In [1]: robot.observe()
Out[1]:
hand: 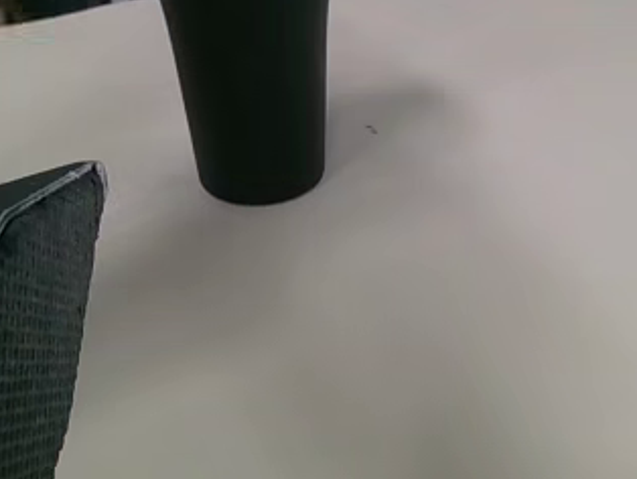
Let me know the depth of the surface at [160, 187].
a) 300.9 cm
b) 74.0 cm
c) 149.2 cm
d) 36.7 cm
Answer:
d
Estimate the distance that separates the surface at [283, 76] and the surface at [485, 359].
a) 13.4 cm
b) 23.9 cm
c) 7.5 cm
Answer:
a
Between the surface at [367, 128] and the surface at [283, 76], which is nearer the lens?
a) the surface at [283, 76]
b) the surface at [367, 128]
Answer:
a
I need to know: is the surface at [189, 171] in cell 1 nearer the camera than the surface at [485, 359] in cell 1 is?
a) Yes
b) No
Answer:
b
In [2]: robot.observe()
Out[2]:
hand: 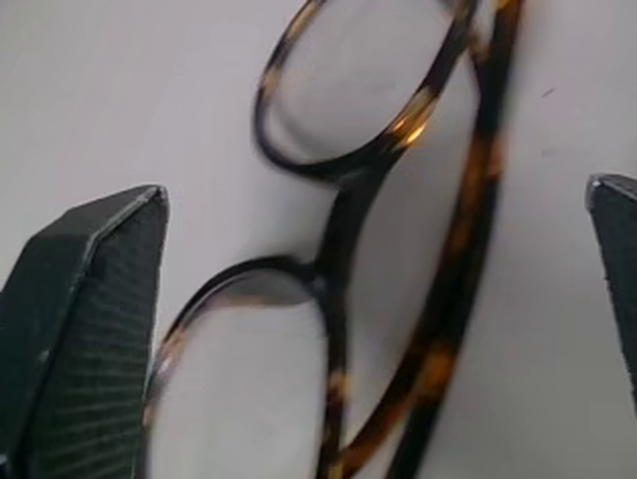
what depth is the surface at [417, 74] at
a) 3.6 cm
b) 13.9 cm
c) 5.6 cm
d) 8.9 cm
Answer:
b
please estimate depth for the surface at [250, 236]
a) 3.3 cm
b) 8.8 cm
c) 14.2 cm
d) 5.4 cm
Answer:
c
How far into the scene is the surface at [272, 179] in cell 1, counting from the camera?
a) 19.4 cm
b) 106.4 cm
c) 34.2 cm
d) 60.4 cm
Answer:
c
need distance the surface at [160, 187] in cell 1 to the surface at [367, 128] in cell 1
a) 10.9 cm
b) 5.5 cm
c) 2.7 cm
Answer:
a
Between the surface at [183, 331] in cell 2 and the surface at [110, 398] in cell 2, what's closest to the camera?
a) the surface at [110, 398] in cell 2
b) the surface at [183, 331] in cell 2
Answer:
a
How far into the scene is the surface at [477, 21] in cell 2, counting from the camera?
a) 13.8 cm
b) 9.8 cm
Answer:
a
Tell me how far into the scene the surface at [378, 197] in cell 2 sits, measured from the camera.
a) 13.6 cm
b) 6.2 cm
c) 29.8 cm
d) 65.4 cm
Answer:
a
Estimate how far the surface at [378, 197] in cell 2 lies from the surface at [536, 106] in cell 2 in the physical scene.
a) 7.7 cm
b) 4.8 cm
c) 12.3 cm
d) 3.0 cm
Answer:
d
